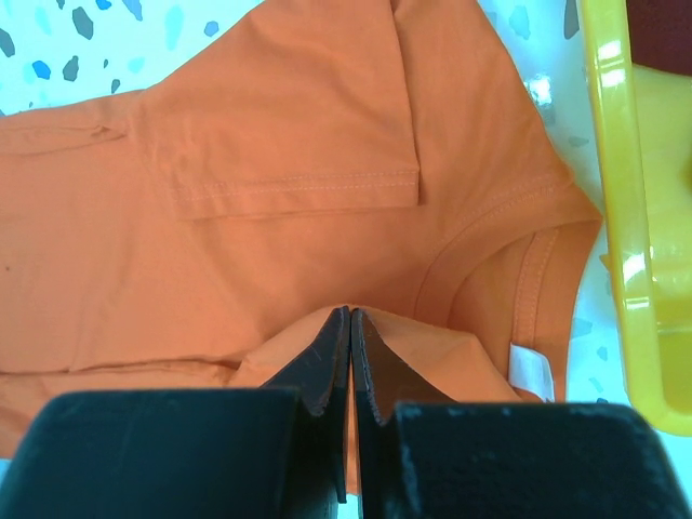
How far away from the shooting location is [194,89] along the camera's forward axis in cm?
24.0

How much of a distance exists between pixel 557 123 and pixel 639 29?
0.045 m

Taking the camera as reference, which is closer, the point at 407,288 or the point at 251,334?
the point at 407,288

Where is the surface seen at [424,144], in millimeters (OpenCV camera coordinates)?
(36, -63, 220)

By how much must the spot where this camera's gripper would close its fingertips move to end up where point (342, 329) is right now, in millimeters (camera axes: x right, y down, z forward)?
(-2, -1, -32)

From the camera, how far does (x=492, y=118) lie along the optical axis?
0.675 ft

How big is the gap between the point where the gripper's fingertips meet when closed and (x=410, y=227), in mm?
101

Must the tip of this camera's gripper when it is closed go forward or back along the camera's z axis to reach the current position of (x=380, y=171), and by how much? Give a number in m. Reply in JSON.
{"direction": "forward", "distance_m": 0.082}

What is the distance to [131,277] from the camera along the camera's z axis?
1.028ft

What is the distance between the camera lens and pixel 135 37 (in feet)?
0.824

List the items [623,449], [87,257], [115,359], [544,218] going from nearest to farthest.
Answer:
[623,449], [544,218], [87,257], [115,359]

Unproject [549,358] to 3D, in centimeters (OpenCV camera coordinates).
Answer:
(10.8, 5.1, 23.5)

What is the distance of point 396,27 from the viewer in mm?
205

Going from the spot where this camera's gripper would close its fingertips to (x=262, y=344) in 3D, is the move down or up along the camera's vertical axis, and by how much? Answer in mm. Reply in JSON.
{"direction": "down", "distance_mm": 36}

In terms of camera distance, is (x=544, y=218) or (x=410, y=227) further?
(x=410, y=227)

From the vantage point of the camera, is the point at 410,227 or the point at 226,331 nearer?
the point at 410,227

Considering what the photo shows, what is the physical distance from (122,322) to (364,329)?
0.284 m

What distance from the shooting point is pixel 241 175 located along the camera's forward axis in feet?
0.846

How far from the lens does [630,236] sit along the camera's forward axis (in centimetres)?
14.8

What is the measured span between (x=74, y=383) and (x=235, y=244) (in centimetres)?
23.2

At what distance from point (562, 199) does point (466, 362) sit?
92 millimetres

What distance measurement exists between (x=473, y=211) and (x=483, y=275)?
1.41 inches

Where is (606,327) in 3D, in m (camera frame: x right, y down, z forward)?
(0.133, 0.032, 0.222)

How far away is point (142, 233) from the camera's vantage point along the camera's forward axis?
11.67 inches

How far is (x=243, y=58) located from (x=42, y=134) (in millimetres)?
174

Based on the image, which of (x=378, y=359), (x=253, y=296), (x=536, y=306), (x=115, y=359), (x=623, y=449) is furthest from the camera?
(x=115, y=359)

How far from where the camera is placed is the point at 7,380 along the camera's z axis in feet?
1.328
